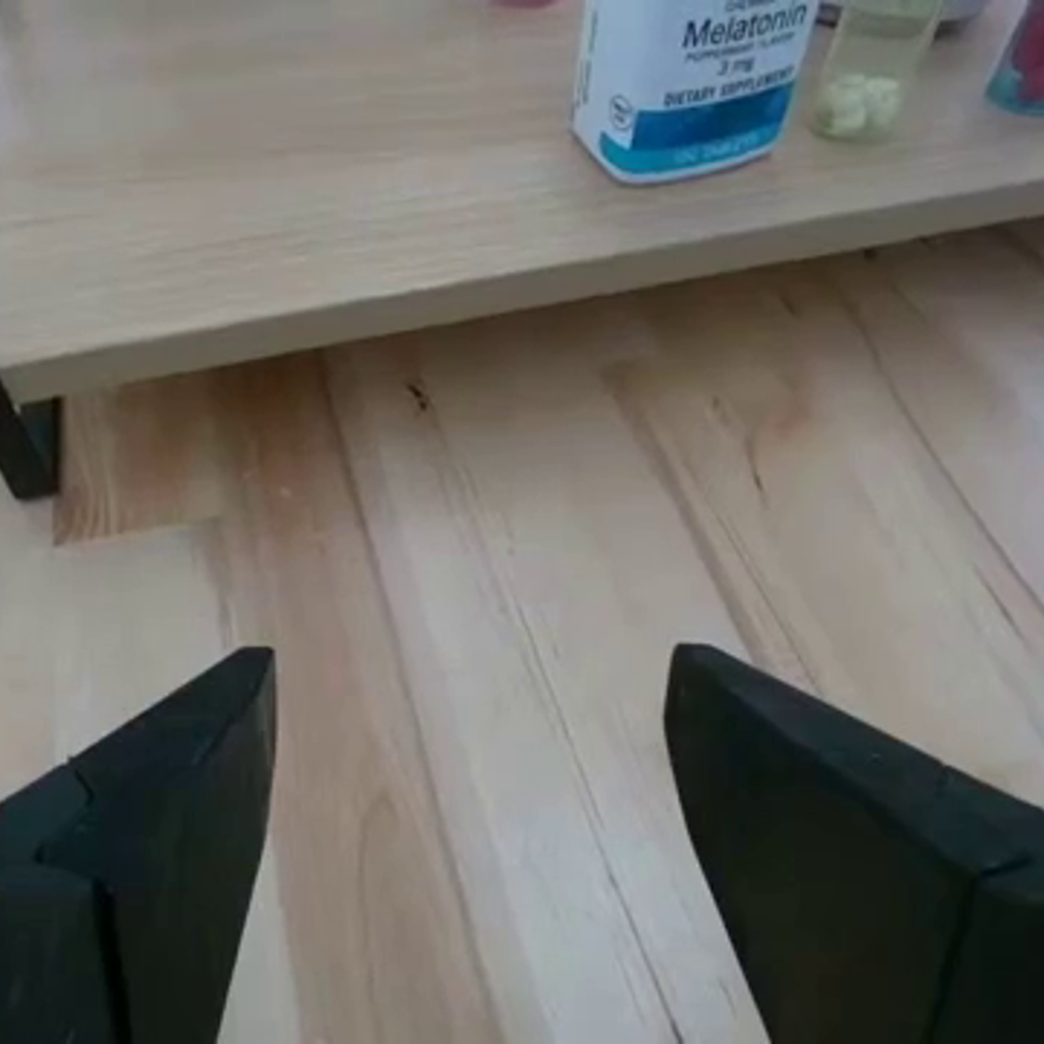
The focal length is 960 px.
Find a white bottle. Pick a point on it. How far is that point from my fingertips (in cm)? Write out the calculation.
Where the fingertips would meet: pixel (493, 688), depth ≈ 10.9 cm
White bottle: pixel (688, 62), depth ≈ 21.7 cm
Ahead = object depth - fingertip depth = 21.7 - 10.9 = 10.8 cm
Right of the fingertips ≈ 5.5 cm
Down from the fingertips ≈ -12.5 cm
Straight-line distance = √(ahead² + right² + down²) = √(10.8² + 5.5² + (-12.5)²) = 17.4 cm
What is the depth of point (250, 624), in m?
0.226
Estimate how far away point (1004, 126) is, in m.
0.261
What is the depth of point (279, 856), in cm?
19.2
